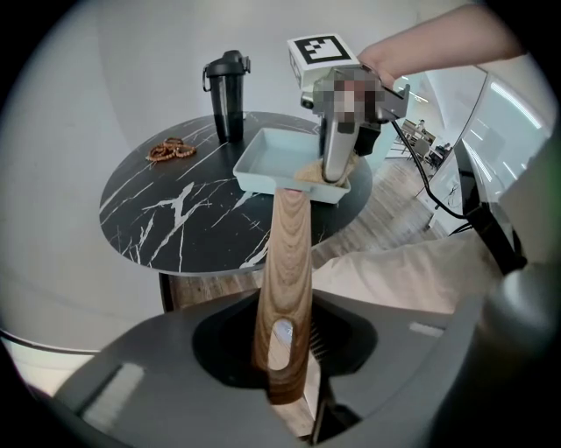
Operator: Need depth of the spot at [170, 244] from the camera.
(A) 54.0 centimetres
(B) 26.9 centimetres
(C) 13.3 centimetres
(D) 108.8 centimetres
Robot: (C) 13.3 centimetres
Operator: Determine whether the spot at [353, 230] is positioned farther from the camera than the spot at [241, 220].
(A) Yes
(B) No
Robot: (A) Yes
Operator: Which is further off, the spot at [241, 187] or the spot at [348, 234]?
(A) the spot at [241, 187]
(B) the spot at [348, 234]
Robot: (B) the spot at [348, 234]
